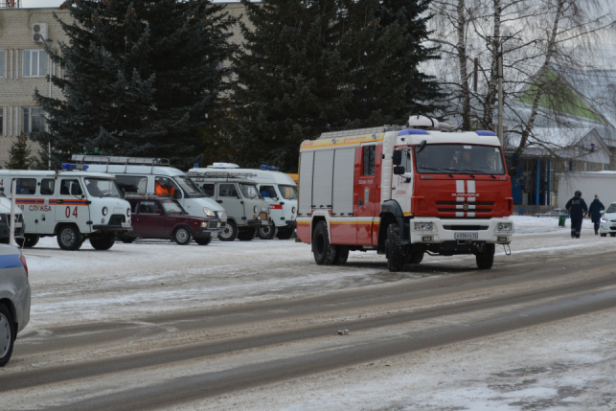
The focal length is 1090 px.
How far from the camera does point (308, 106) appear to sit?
4532 centimetres

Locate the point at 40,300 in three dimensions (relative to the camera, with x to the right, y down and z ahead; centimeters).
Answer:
(-428, 152, 1722)

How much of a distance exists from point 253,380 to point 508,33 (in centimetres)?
3975

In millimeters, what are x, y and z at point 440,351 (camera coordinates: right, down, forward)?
(1396, 1541, 11523)

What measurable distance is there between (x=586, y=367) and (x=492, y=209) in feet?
39.6

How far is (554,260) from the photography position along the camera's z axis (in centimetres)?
2676

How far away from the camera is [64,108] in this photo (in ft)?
156

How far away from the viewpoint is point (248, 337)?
41.6 ft

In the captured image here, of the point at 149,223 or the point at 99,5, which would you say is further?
the point at 99,5

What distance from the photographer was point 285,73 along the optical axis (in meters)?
46.4

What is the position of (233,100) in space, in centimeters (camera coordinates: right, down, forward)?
(-339, -478, 4935)

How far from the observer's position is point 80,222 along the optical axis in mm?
30355

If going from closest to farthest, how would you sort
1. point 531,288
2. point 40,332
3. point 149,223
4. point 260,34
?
point 40,332
point 531,288
point 149,223
point 260,34

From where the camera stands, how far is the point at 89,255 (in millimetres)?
27782

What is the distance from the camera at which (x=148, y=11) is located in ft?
154

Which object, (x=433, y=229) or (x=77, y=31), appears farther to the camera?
(x=77, y=31)

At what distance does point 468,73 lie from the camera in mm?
48286

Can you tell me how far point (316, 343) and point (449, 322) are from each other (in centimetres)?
272

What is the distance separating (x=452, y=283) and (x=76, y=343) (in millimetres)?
9802

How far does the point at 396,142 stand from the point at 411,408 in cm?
1480

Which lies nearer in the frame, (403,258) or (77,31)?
(403,258)

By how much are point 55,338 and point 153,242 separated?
23378 millimetres

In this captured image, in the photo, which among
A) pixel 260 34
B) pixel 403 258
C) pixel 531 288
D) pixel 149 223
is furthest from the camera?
pixel 260 34
